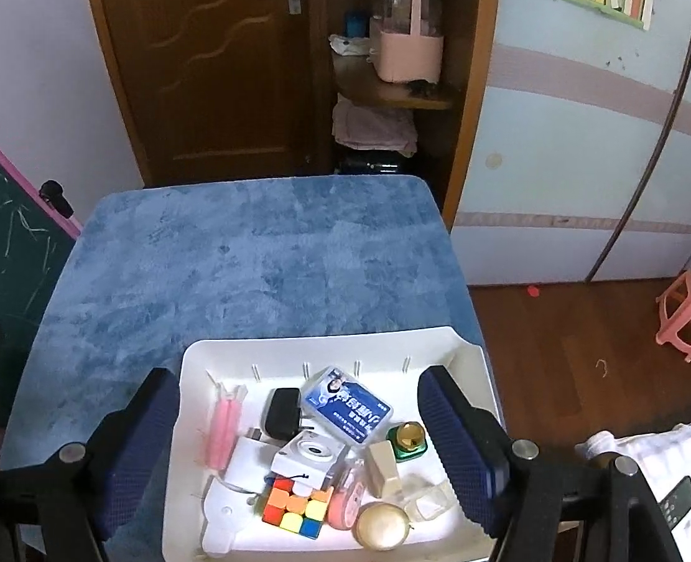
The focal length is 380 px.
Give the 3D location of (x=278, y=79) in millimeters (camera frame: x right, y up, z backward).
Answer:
(-244, 791, -1342)

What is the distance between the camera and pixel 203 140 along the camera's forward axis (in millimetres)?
1526

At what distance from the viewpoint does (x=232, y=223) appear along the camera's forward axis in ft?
2.021

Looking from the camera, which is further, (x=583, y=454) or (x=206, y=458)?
(x=583, y=454)

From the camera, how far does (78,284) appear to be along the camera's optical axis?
1.704 ft

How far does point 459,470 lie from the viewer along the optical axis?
0.090 meters

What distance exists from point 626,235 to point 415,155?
3.047 feet

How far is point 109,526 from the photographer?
0.196 ft

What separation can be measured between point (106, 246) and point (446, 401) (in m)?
0.656

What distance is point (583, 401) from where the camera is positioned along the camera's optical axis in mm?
1099

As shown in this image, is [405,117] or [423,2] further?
[405,117]

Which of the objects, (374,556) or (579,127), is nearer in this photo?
(374,556)

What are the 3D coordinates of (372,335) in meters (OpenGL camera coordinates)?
(0.028, -0.056, -0.391)

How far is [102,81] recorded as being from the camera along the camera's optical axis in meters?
1.147

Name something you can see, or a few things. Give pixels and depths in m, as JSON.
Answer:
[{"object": "green-gold bottle", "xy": [410, 441], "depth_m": 0.362}, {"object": "blue-covered table", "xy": [245, 254], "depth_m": 0.570}, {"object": "white tray", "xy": [456, 348], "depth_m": 0.422}, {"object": "round cream lid", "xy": [382, 526], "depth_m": 0.319}, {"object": "black charger", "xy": [282, 413], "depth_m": 0.396}, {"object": "colour cube", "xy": [298, 506], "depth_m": 0.305}]

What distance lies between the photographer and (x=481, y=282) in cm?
138.7

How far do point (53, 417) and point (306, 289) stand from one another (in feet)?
1.317

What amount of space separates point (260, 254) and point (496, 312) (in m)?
1.044
